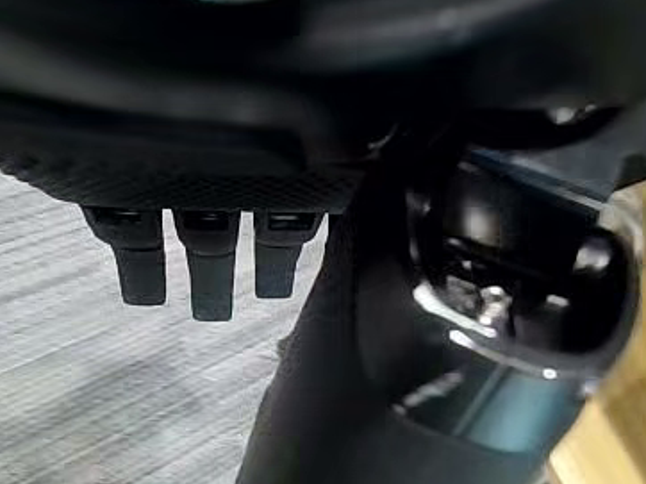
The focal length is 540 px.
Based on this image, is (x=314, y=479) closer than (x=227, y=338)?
Yes

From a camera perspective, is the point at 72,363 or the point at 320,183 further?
the point at 72,363

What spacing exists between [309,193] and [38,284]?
0.55m

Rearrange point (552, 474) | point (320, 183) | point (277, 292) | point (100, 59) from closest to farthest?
point (100, 59) < point (320, 183) < point (277, 292) < point (552, 474)

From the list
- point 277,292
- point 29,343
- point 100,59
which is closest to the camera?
point 100,59

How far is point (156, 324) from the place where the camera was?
1.903 ft

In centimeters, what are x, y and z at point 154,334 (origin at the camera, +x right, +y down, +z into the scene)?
(-19.0, 10.3, 57.4)

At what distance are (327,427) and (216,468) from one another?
545mm

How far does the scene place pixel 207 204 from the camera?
8.6 centimetres

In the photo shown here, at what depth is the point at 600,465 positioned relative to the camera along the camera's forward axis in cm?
40.4

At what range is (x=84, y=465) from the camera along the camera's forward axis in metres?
0.49

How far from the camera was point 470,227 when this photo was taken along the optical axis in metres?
0.07

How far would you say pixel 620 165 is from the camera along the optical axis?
0.07m

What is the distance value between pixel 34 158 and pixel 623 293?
0.229ft

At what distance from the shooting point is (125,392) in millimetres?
538

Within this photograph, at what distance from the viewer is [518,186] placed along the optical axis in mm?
66

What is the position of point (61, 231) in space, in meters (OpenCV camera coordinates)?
(-0.291, -0.012, 0.574)

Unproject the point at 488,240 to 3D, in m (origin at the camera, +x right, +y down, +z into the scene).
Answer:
(0.019, 0.000, 0.066)

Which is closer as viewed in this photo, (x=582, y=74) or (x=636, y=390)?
(x=582, y=74)

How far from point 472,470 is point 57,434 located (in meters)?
0.55

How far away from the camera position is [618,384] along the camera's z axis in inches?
17.49

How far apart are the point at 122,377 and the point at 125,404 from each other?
29 mm

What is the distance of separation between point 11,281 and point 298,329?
562 millimetres
